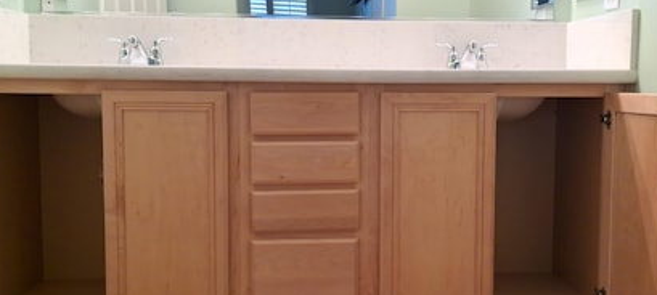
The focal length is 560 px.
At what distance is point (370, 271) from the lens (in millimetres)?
1598

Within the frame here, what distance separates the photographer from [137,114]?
1.54 meters

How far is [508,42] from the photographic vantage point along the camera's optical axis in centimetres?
207

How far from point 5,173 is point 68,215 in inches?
12.6

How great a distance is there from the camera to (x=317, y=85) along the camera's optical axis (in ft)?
5.07

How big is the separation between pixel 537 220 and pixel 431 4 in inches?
36.6

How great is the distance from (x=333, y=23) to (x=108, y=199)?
3.28ft

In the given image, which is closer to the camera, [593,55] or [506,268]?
[593,55]

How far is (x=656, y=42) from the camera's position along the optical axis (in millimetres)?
1443

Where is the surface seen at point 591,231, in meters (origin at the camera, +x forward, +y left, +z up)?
(1.77, -0.86, -0.28)

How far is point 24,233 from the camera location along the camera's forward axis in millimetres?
1977

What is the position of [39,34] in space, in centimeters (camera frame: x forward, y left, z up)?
(201, 99, 39)

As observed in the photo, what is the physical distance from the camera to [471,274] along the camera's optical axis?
160 cm

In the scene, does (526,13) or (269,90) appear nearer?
(269,90)

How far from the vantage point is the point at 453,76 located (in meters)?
1.53

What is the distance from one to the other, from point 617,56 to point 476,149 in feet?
1.76

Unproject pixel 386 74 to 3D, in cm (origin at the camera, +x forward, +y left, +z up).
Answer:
(153, -16, 20)

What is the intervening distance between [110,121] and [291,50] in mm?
742

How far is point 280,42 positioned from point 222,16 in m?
0.23

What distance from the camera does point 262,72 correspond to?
152cm

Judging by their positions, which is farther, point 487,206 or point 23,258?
point 23,258

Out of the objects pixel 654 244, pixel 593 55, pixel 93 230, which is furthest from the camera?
pixel 93 230

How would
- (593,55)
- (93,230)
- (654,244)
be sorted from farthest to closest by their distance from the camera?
(93,230) → (593,55) → (654,244)
